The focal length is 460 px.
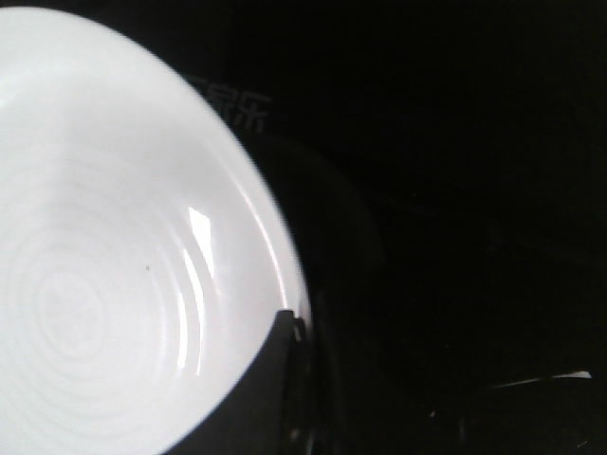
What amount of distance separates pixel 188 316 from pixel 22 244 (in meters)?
0.06

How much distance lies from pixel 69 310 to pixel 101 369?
20 millimetres

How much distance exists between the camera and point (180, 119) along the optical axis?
12.7 cm

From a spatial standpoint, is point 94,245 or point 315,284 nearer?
point 94,245

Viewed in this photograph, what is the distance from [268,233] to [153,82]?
5.2 centimetres

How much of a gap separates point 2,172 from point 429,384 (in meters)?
0.15

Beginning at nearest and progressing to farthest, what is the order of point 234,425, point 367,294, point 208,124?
point 234,425 → point 208,124 → point 367,294

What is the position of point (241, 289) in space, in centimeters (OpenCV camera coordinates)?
(-1.8, 2.0, 12.9)

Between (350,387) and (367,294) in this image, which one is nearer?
(350,387)

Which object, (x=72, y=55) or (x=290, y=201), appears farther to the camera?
(x=290, y=201)

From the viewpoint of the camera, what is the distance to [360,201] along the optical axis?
171mm

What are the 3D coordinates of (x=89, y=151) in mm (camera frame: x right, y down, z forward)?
(-64, -20, 138)

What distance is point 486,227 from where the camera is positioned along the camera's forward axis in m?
0.16

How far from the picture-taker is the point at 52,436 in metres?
0.15

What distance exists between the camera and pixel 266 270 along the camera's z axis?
125 millimetres

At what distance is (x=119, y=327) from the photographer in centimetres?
14.1

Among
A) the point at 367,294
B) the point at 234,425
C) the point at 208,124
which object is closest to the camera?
the point at 234,425

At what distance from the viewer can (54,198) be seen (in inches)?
5.58

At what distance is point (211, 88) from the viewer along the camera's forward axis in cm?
19.4

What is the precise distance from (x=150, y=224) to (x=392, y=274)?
0.09 meters

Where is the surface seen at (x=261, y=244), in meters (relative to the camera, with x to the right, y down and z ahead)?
(-0.012, 0.007, 0.125)

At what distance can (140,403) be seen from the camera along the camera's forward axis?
14.1cm

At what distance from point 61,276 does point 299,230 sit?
3.16 inches
